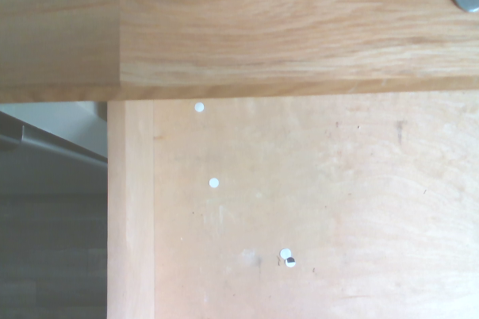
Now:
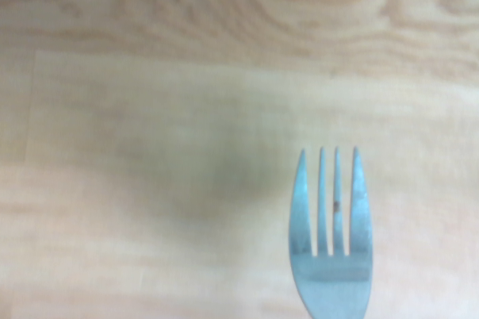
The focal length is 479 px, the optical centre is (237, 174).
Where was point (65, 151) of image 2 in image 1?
out of view
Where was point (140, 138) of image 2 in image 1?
out of view
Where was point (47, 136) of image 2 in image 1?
out of view
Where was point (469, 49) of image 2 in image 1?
out of view
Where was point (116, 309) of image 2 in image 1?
out of view
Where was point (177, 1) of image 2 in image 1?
out of view
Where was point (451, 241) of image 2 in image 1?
out of view
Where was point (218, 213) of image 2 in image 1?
out of view
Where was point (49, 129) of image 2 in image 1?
out of view
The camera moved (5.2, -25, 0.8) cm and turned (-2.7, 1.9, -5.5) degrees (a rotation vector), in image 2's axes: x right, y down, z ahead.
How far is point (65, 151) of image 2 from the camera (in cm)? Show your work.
Same point in image 1: out of view, so can't triangulate
Depth by eye ≈ 21.2 cm
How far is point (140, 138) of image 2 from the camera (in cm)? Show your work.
Same point in image 1: out of view, so can't triangulate
Depth by eye ≈ 21.1 cm
